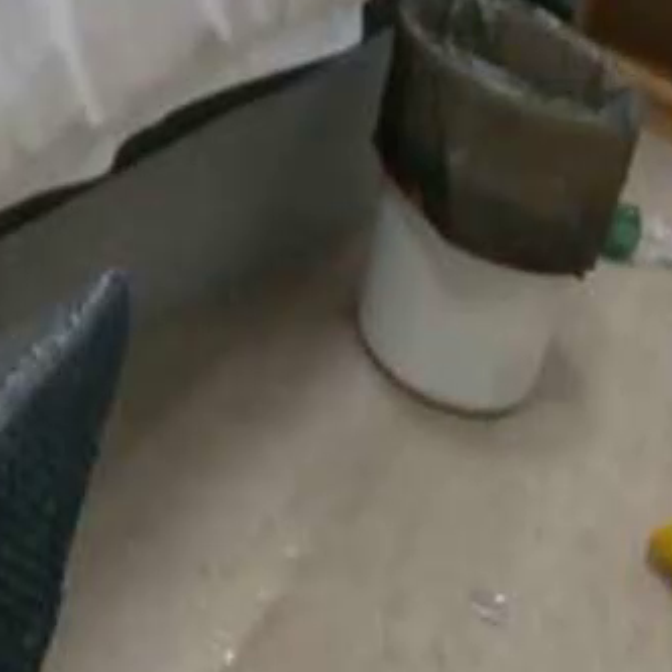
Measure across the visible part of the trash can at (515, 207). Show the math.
Real size ≈ 20.7 cm
Edges: (386, 185), (608, 224)
Size in pixels = √((608 - 386)² + (224 - 185)²) = 225 px
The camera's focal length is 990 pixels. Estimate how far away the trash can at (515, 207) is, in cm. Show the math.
Distance from the camera = focal length × real size / size in pixels = 990 × 20.7 / 225 = 91.1 cm
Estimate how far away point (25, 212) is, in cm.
60.8
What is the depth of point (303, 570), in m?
0.74
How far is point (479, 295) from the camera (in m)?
0.91
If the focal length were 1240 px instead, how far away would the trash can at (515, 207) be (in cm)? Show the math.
Distance from the camera = focal length × real size / size in pixels = 1240 × 20.7 / 225 = 114.1 cm
